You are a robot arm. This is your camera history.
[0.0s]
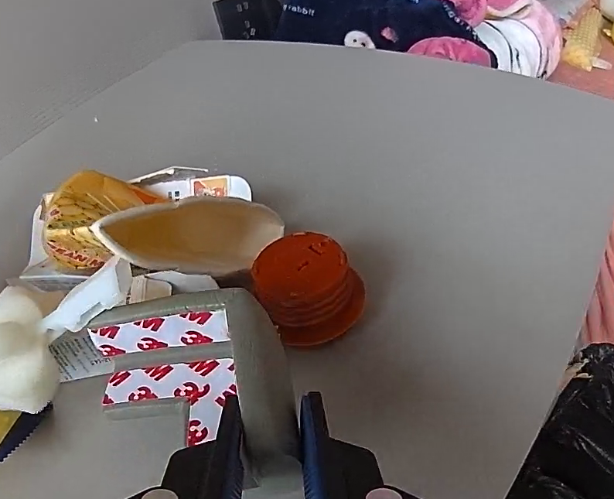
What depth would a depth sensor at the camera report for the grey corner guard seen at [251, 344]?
The range from the camera to the grey corner guard seen at [251, 344] is 12.4 cm.
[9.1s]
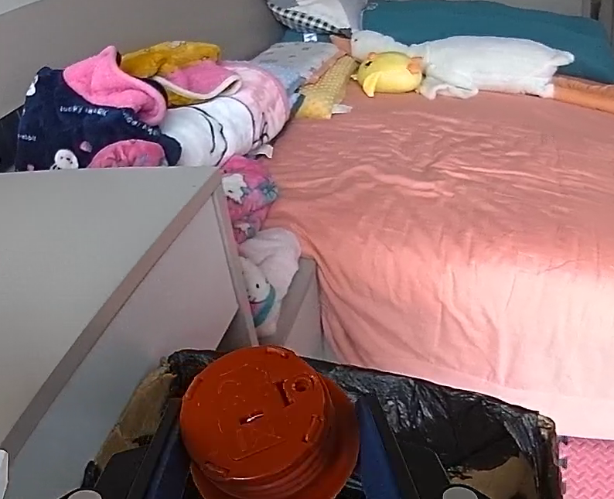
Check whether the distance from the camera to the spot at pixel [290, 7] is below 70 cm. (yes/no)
no
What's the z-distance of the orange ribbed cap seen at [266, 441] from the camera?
The depth of the orange ribbed cap seen at [266, 441] is 9.4 cm.
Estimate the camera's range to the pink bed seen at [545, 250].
The pink bed seen at [545, 250] sits 76.5 cm from the camera.
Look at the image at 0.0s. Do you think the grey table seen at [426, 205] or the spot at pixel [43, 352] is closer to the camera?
In the depth comparison of the grey table seen at [426, 205] and the spot at pixel [43, 352], the closer one is the spot at pixel [43, 352].
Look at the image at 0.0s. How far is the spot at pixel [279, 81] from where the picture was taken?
The distance between the lens and the spot at pixel [279, 81] is 38.6 cm.
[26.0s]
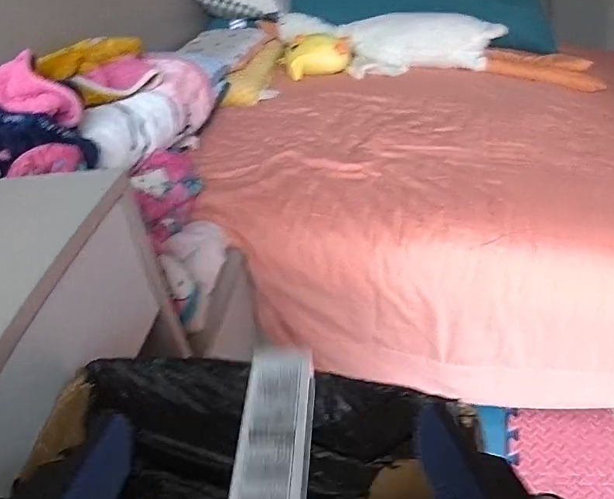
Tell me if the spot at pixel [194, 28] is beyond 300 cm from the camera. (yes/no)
no
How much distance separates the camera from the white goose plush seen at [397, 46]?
From where the picture was taken, the white goose plush seen at [397, 46] is about 139.2 cm away.
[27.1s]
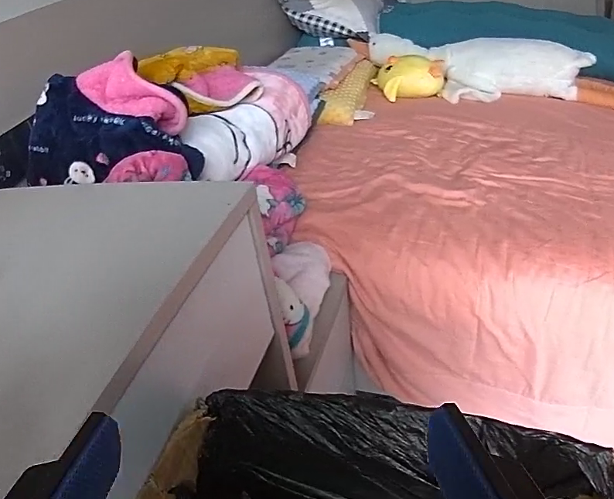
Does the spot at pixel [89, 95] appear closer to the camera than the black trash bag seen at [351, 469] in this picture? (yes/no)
no
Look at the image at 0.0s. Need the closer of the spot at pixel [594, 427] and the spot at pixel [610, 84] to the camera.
Comparing how far the spot at pixel [594, 427] and the spot at pixel [610, 84] are from the camera, the nearer is the spot at pixel [594, 427].
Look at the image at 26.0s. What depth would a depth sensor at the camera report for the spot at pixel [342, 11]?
The spot at pixel [342, 11] sits 159.0 cm from the camera.
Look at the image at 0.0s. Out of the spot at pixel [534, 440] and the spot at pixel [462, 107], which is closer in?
Looking at the spot at pixel [534, 440] and the spot at pixel [462, 107], the camera sits closer to the spot at pixel [534, 440].
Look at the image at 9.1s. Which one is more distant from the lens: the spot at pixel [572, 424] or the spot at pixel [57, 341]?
Comparing the spot at pixel [572, 424] with the spot at pixel [57, 341], the object at greater depth is the spot at pixel [572, 424].
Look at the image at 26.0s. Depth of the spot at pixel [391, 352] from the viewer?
The distance from the camera to the spot at pixel [391, 352] comes out to 90.0 cm.
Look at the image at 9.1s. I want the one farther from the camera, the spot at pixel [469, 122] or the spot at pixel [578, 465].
Checking the spot at pixel [469, 122] against the spot at pixel [578, 465], the farther from the camera turns out to be the spot at pixel [469, 122].
